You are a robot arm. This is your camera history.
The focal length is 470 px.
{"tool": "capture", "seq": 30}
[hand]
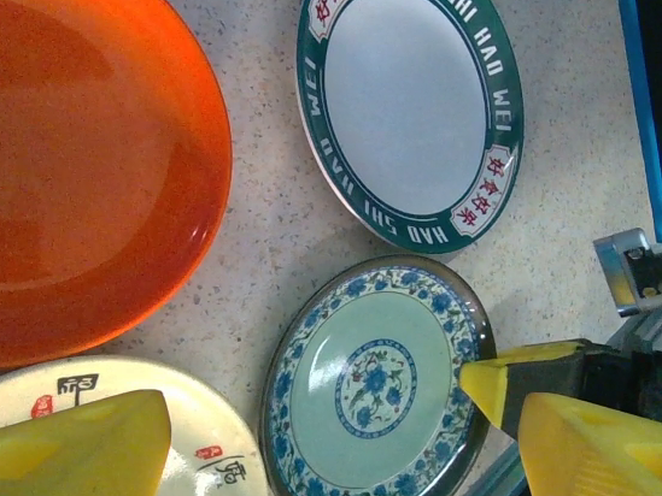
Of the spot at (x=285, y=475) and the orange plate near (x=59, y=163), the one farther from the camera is the spot at (x=285, y=475).
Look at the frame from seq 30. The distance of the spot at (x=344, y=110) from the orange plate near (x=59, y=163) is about 5 inches.
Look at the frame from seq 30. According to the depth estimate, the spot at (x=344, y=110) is 10 inches from the camera.
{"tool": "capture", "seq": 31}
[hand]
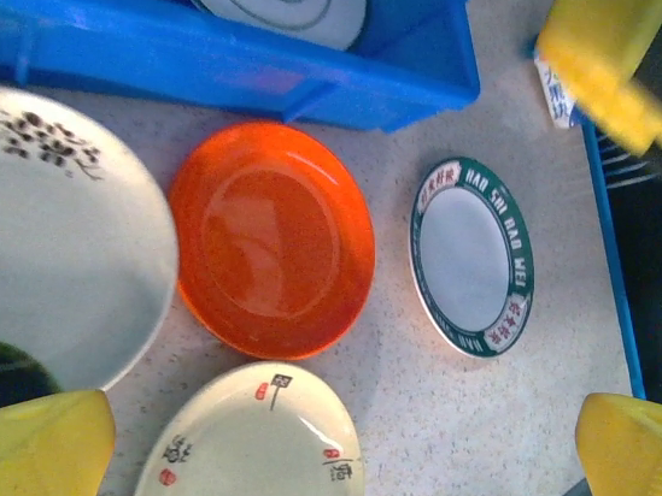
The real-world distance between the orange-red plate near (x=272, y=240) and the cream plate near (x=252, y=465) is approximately 5 inches.
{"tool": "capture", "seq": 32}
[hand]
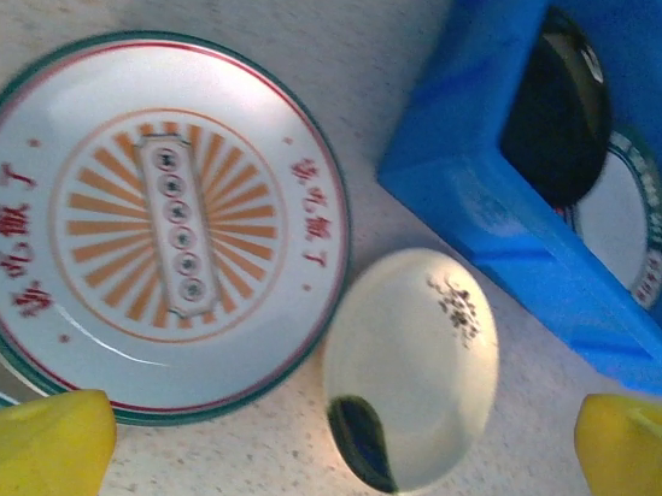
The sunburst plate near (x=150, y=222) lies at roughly 9 inches from the camera.
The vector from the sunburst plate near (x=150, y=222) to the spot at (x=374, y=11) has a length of 8 inches.
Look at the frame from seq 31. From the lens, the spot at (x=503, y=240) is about 18 inches away.
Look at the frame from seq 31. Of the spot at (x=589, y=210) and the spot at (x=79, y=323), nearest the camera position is the spot at (x=79, y=323).
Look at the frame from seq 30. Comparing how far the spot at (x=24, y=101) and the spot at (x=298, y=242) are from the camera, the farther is the spot at (x=298, y=242).
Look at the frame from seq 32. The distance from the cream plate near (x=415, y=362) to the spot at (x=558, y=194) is 6 inches.
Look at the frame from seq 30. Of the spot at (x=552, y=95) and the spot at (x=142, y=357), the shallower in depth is the spot at (x=142, y=357).
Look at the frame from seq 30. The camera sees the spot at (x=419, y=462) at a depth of 11 inches.
